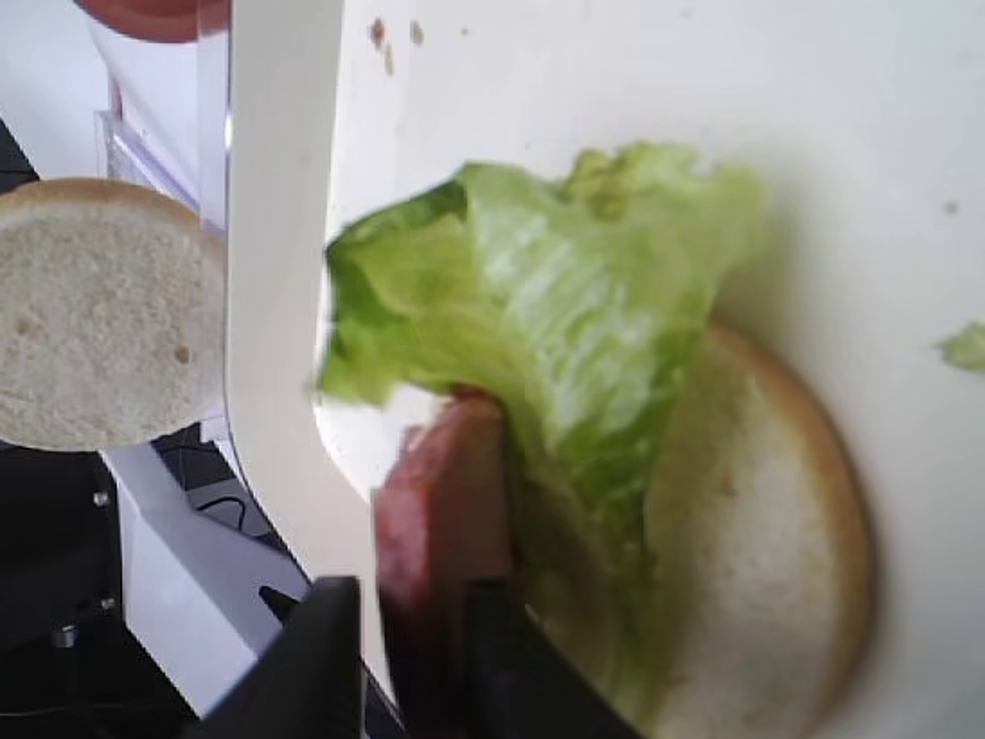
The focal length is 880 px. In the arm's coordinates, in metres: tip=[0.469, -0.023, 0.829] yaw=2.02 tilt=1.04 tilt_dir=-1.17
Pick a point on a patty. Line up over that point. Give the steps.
Patty: at (437, 522)
Going straight down, the gripper lands at: (413, 647)
Gap right in the picture ≈ 0.003 m
Gap up in the picture ≈ 0.020 m
Picture right, in the arm's axes = (cos(yaw), sin(yaw)) = (cos(2.02), sin(2.02)) = (-0.434, 0.901)
Picture up, in the arm's axes = (-sin(yaw), cos(yaw)) = (-0.901, -0.434)
Move = gap right × picture right + gap up × picture up = 0.003 × (-0.434, 0.901) + 0.020 × (-0.901, -0.434) = (-0.019, -0.006) m
New position = tip + move = (0.469, -0.023) + (-0.019, -0.006) = (0.450, -0.029) m
Length of the move = √((-0.019)² + (-0.006)²) = 0.01992 m
Lined up already (within 0.02 m)? 0.01992 < 0.02, so yes
